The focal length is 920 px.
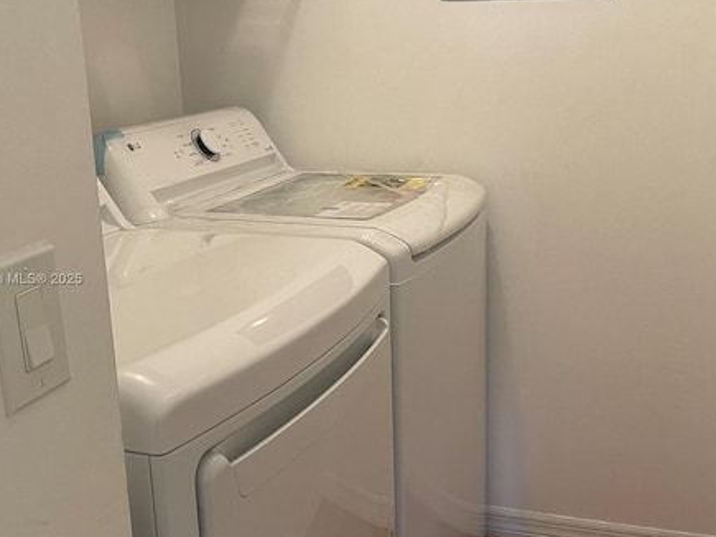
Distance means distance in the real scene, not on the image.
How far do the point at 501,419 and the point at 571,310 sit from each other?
33cm

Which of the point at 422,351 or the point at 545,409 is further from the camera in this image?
the point at 545,409

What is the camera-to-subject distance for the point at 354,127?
2155 millimetres

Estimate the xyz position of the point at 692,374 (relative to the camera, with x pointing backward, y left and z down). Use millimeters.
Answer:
(-2063, -762, 242)

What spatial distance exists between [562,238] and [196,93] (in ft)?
3.10

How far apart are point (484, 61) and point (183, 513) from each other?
4.37 feet

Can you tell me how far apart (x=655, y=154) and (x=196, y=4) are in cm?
112

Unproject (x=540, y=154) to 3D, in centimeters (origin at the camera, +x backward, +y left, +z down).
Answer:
(-204, -41, -26)

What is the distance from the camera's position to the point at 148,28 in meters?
2.11

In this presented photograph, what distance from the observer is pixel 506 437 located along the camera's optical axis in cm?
224

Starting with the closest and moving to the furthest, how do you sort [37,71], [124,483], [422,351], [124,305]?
[37,71] → [124,483] → [124,305] → [422,351]

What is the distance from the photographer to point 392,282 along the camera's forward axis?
1.48m

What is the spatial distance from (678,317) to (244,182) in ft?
3.32

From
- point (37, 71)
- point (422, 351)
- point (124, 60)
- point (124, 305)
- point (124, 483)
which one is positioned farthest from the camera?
point (124, 60)

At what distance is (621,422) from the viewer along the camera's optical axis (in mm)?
2146

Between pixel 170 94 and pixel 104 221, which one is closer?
pixel 104 221

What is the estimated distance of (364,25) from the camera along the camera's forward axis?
208 centimetres

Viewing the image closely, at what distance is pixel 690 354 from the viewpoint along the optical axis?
2.05 m

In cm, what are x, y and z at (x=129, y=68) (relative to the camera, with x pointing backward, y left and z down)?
(-204, 50, -44)

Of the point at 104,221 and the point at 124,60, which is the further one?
the point at 124,60

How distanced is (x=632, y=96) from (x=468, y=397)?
28.9 inches

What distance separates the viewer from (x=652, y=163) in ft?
6.47

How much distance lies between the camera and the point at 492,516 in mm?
2313
